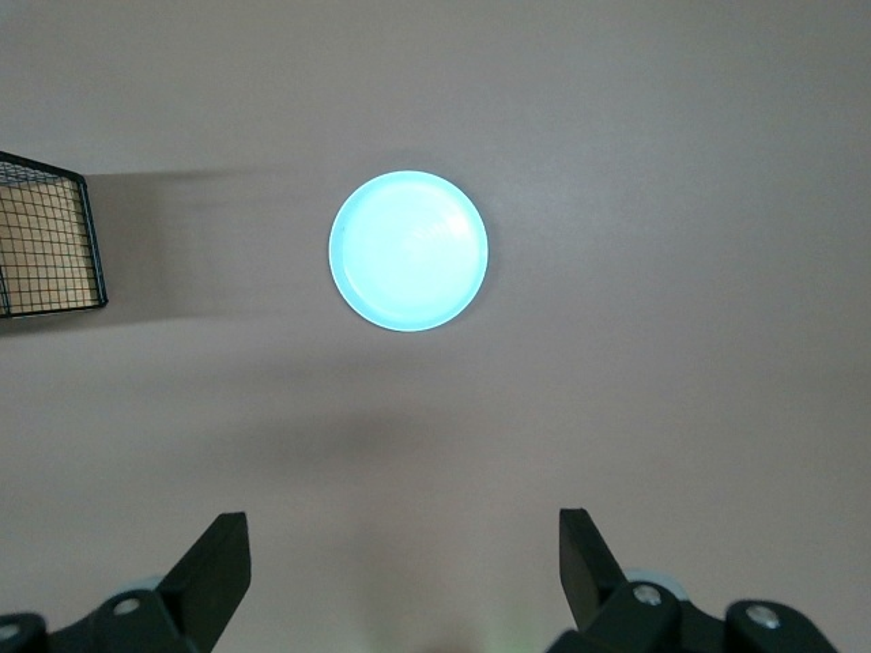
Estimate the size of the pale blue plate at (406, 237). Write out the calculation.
True size ≈ 18.6 cm
Opposite edges: (408, 172), (408, 331)
Size in the image = 331 − 172 = 159 px
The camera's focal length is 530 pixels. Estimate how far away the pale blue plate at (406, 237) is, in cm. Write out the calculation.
Distance from the camera = focal length × true size / size in the image = 530 × 18.6 / 159 = 62.0 cm
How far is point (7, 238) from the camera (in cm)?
57.4
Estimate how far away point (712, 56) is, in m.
0.599
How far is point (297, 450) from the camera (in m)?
0.656
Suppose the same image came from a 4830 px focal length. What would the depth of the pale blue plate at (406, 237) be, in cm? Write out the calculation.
Distance from the camera = focal length × true size / size in the image = 4830 × 18.6 / 159 = 565.0 cm
